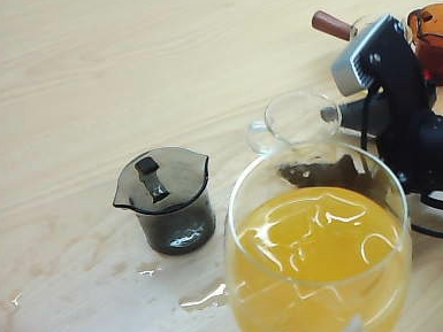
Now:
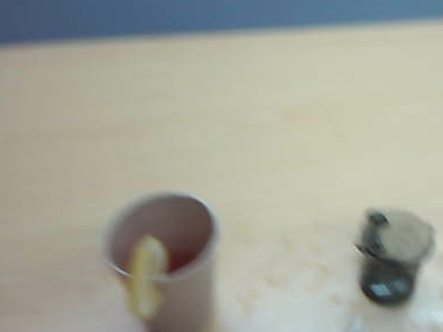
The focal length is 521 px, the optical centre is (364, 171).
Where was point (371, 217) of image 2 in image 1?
[138, 166]
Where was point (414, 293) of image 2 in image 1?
[215, 230]
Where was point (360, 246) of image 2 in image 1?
[119, 205]
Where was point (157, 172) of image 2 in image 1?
out of view
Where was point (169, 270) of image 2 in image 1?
out of view
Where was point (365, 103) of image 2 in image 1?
[128, 31]
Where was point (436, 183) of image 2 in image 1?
[226, 102]
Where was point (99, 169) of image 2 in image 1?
out of view
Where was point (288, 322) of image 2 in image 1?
[64, 311]
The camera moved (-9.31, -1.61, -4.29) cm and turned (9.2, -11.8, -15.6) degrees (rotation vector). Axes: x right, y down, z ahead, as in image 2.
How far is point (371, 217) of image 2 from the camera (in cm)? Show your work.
In image 1: (138, 166)
Lens distortion: small
Without the rotation = (138, 166) rotated by (-9.2, 11.8, 15.6) degrees = (253, 204)
Disparity in x = 253 − 371 = -118 px
Pixels from centre = 253 − 364 = -111 px
Depth = (focal length × move right − pixels from centre × move ahead) ÷ disparity = (521 × (-9.31) − (-111) × (-4.29)) ÷ (-118) = (-4850.51 − 476.19) ÷ (-118) = -5326.7 ÷ (-118) = 45.1 cm
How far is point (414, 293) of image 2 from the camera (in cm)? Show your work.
In image 1: (215, 230)
Lens distortion: small
Without the rotation = (215, 230) rotated by (-9.2, 11.8, 15.6) degrees = (301, 284)
Disparity in x = 301 − 414 = -113 px
Pixels from centre = 301 − 364 = -63 px
Depth = (focal length × move right − pixels from centre × move ahead) ÷ disparity = (521 × (-9.31) − (-63) × (-4.29)) ÷ (-113) = (-4850.51 − 270.27) ÷ (-113) = -5120.78 ÷ (-113) = 45.3 cm
